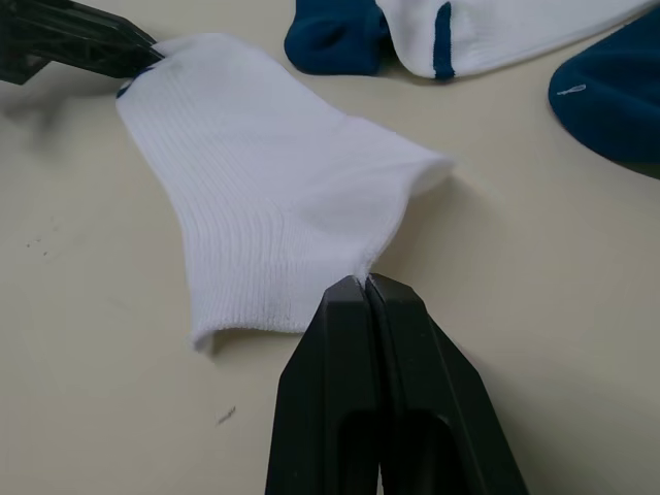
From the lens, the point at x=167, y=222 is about 0.158 m away.
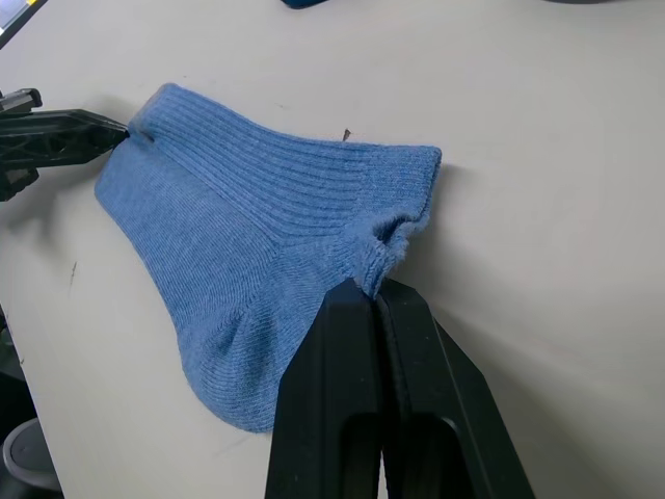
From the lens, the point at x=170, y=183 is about 0.188 m away.
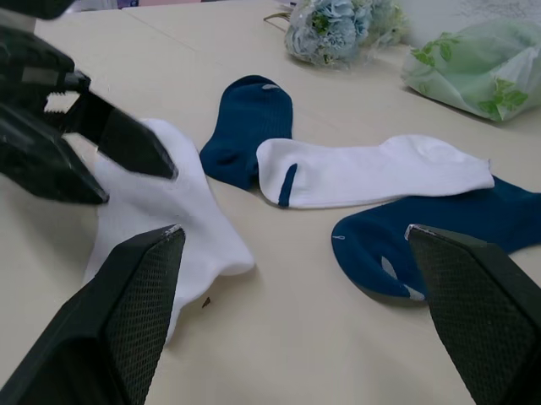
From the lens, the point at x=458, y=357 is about 0.077 m away.
